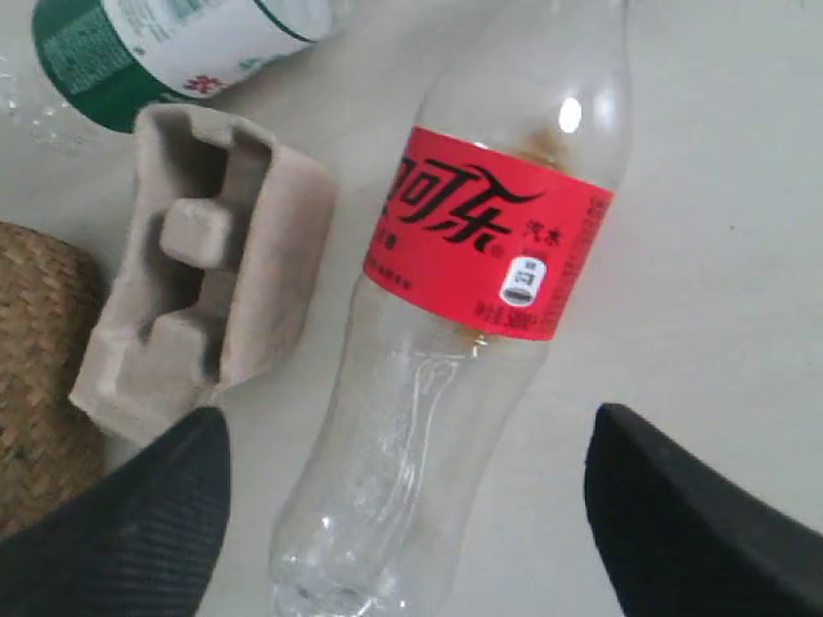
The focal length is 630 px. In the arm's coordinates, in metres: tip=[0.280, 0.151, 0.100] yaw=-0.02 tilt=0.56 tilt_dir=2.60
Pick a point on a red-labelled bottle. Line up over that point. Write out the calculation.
Red-labelled bottle: pixel (449, 320)
Spot straight below the gripper: (554, 354)
Offset right in the picture ≈ -0.013 m
Offset up in the picture ≈ 0.017 m
Picture right, in the arm's axes = (cos(yaw), sin(yaw)) = (cos(-0.02), sin(-0.02)) = (1.000, -0.020)
Picture up, in the arm's axes = (-sin(yaw), cos(yaw)) = (0.020, 1.000)
Move = offset right * picture right + offset up * picture up = -0.013 * (1.000, -0.020) + 0.017 * (0.020, 1.000) = (-0.013, 0.017) m
Target = tip + move = (0.280, 0.151) + (-0.013, 0.017) = (0.267, 0.168) m
Distance to move = sqrt((-0.013)^2 + 0.017^2) = 0.021 m
Lined up already (within 0.02 m)? 0.021 >= 0.02, so no
